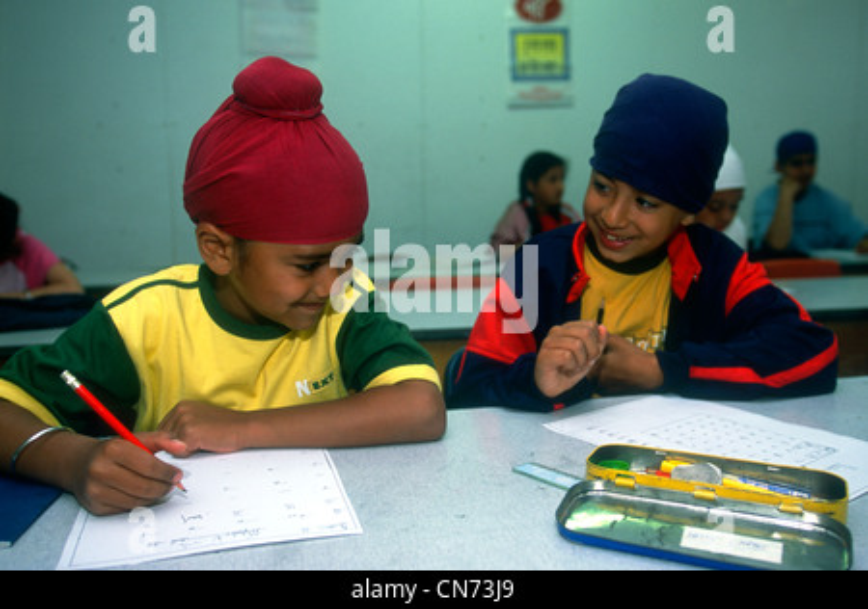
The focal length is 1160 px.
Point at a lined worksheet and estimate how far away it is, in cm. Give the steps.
Pixel: (220, 511)
Edges: (66, 546), (340, 484)
Size in pixels = sqrt((340 - 66)^2 + (546 - 484)^2) = 281 px
Actual size ≈ 20.5 cm
Distance from the camera = focal length * actual size / size in pixels = 1160 * 20.5 / 281 = 84.6 cm
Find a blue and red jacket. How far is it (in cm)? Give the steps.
Pixel: (699, 328)
Edges: (475, 324), (834, 336)
Size in pixels = sqrt((834 - 475)^2 + (336 - 324)^2) = 359 px
Actual size ≈ 39.0 cm
Distance from the camera = focal length * actual size / size in pixels = 1160 * 39.0 / 359 = 126.0 cm
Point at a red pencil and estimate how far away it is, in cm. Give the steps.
Pixel: (105, 413)
Edges: (62, 372), (186, 490)
Size in pixels = sqrt((186 - 62)^2 + (490 - 372)^2) = 171 px
Actual size ≈ 13.2 cm
Distance from the camera = focal length * actual size / size in pixels = 1160 * 13.2 / 171 = 89.5 cm
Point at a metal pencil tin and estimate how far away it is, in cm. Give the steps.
Pixel: (710, 511)
Edges: (564, 500), (845, 527)
Size in pixels = sqrt((845 - 564)^2 + (527 - 500)^2) = 282 px
Actual size ≈ 19.6 cm
Distance from the camera = focal length * actual size / size in pixels = 1160 * 19.6 / 282 = 80.6 cm
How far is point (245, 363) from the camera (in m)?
1.13
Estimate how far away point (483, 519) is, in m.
0.84
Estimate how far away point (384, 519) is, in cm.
84.4
